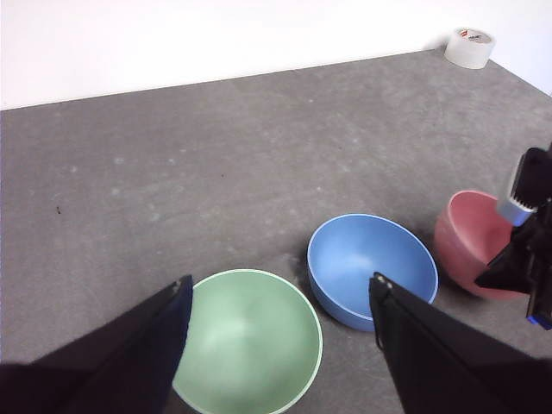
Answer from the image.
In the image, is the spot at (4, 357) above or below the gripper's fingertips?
below
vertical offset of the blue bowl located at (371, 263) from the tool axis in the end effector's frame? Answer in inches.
7.0 in down
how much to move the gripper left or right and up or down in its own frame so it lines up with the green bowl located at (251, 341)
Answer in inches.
1.4 in to the left, 8.7 in down
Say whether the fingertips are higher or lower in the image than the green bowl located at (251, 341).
higher
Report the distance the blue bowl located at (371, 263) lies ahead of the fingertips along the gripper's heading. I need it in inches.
13.4 in
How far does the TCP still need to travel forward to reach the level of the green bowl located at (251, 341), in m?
0.242 m
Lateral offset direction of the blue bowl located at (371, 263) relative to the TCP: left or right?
right
